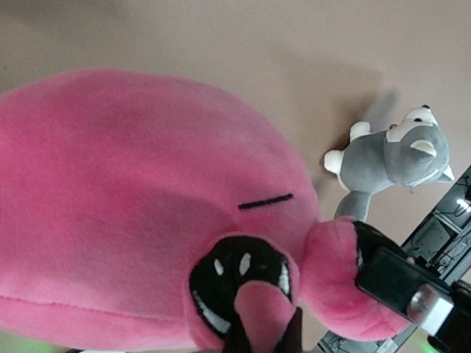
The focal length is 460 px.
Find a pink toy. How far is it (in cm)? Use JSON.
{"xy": [106, 208], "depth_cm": 17.7}
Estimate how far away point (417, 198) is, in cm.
106.5
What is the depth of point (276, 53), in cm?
60.5
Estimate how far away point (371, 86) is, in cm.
76.1
